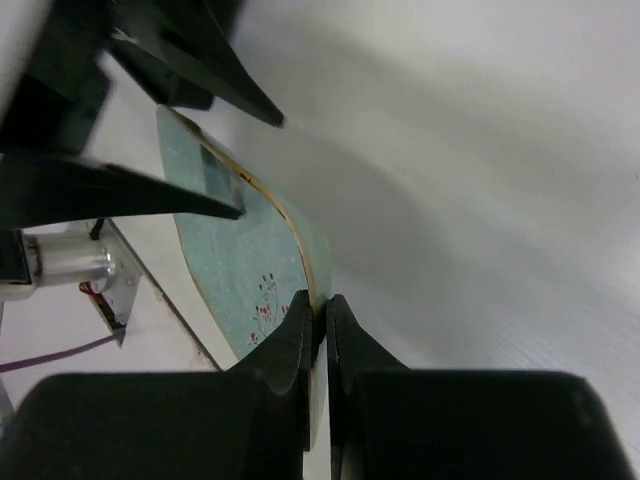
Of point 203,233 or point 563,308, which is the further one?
point 203,233

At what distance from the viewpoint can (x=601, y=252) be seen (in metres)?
0.192

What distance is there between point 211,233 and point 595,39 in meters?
0.230

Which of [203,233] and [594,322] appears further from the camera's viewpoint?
[203,233]

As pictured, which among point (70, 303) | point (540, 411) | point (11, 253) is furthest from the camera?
point (70, 303)

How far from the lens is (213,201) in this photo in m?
0.190

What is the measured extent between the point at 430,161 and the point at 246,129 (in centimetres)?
17.3

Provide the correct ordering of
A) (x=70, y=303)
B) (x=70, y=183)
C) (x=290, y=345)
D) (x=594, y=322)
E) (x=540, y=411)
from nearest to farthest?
(x=540, y=411)
(x=290, y=345)
(x=70, y=183)
(x=594, y=322)
(x=70, y=303)

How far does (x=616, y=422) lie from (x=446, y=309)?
99 millimetres

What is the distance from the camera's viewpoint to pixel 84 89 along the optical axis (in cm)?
15.7

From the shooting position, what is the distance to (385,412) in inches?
1.28

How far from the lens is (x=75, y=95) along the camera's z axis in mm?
152

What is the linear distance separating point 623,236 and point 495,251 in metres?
0.060

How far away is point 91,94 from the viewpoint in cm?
16.5

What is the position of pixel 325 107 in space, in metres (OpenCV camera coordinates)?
(-0.001, -0.100, 0.287)

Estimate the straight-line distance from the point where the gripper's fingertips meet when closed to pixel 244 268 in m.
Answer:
0.086

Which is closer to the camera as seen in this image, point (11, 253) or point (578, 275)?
point (578, 275)

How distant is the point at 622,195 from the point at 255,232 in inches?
7.04

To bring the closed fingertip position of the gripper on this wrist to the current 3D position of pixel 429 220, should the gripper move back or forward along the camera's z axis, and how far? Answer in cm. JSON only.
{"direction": "forward", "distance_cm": 9.7}

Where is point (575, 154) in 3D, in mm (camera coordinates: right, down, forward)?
(125, -45, 195)

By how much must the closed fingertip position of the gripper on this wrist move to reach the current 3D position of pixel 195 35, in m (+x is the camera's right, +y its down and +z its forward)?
(-0.048, -0.102, 0.001)

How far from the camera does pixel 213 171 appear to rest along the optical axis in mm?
222

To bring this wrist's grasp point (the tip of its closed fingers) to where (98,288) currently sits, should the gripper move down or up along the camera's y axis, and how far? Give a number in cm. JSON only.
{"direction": "down", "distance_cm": 3.6}

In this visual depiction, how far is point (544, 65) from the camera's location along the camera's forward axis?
201 millimetres

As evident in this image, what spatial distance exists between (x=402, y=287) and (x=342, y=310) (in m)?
0.145

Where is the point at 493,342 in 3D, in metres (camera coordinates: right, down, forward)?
(0.097, 0.057, 0.228)

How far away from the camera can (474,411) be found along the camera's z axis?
0.032 m
